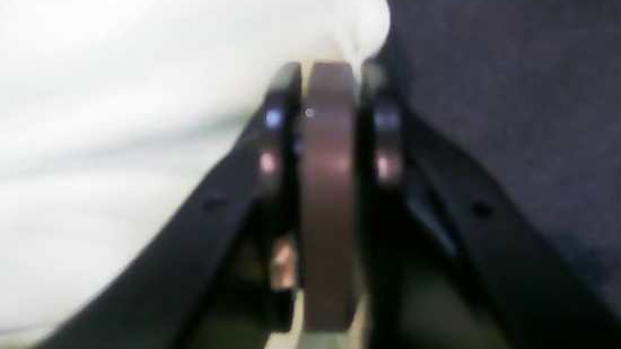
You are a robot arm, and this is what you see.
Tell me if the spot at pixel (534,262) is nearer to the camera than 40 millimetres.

nope

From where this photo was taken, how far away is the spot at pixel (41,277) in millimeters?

151

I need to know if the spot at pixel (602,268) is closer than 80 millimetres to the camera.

nope

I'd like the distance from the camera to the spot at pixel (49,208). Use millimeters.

152

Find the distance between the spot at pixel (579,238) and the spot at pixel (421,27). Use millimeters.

61

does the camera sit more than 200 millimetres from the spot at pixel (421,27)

nope

